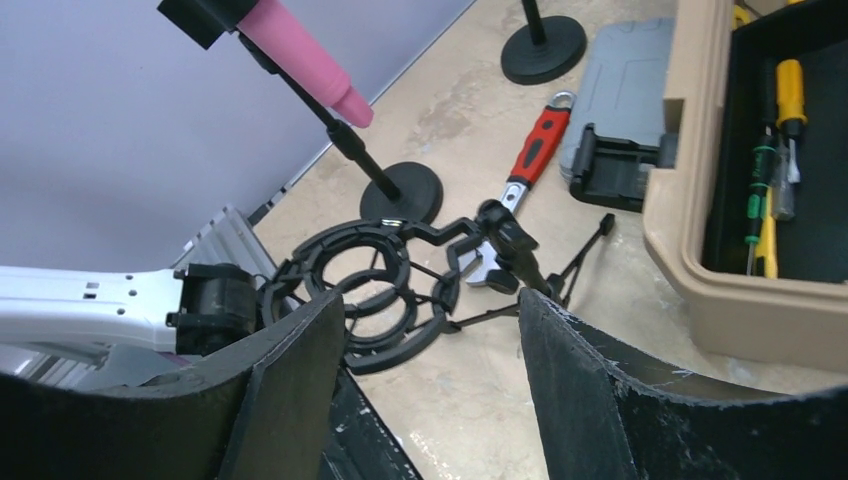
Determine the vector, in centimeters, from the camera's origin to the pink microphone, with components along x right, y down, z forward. -10.9, -14.8, 28.9
